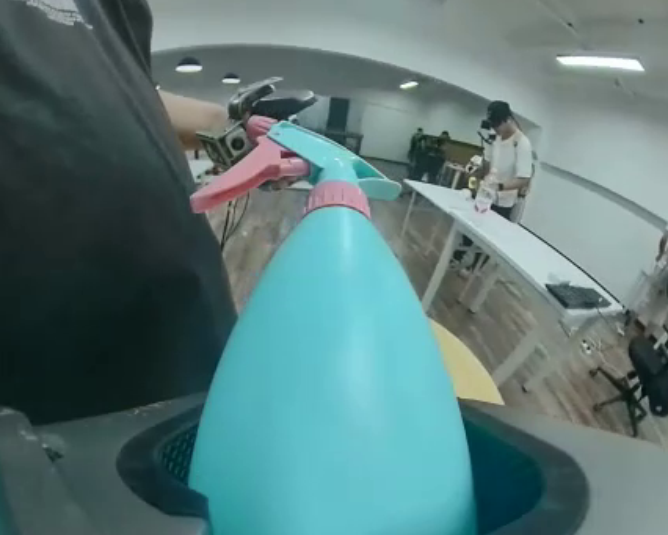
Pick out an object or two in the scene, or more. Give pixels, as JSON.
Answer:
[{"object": "spray bottle", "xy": [331, 391]}]

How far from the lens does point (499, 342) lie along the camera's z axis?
163.7 centimetres

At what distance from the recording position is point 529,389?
49.31 inches

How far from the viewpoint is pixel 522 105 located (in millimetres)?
3399

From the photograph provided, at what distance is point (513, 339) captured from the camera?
1.675 metres

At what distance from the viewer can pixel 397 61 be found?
3.010 meters

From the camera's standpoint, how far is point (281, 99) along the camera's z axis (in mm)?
252

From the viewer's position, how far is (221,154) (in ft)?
1.003

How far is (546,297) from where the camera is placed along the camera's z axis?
29.18 inches
